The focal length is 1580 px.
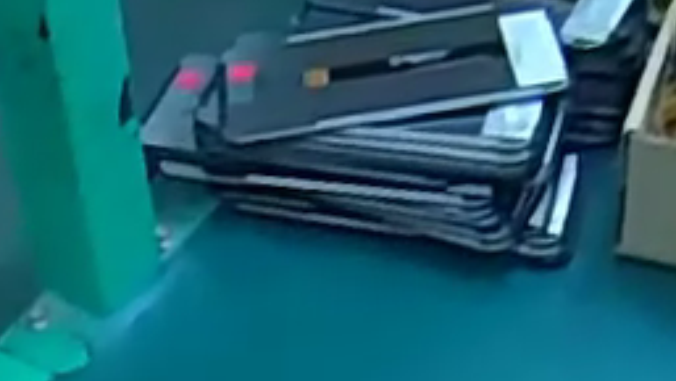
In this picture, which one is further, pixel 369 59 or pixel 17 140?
pixel 369 59

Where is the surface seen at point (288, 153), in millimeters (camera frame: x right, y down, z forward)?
(-23, -17, 716)

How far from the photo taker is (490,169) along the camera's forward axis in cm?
70.8

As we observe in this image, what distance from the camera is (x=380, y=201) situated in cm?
72.0

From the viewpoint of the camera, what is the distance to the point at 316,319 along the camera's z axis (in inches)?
27.77

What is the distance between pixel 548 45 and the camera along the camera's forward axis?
2.475ft

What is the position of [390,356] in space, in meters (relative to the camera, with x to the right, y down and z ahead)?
(0.022, 0.071, 0.692)

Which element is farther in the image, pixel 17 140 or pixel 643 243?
pixel 643 243

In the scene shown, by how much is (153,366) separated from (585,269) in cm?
19.7

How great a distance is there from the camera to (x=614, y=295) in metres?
0.713

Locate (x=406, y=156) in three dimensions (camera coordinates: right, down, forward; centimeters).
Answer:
(3.0, -1.5, 71.3)

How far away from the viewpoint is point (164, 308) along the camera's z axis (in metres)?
0.705

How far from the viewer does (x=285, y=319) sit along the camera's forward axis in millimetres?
706

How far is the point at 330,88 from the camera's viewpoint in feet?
2.411

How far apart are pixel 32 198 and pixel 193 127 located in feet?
0.346

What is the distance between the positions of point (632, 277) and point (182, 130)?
0.218 metres

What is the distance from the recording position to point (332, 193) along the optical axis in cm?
72.3

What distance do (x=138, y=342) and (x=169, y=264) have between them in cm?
4.6

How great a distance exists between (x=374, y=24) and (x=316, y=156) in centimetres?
9.2

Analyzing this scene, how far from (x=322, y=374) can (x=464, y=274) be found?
8.1 centimetres

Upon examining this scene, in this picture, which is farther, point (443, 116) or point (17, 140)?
point (443, 116)
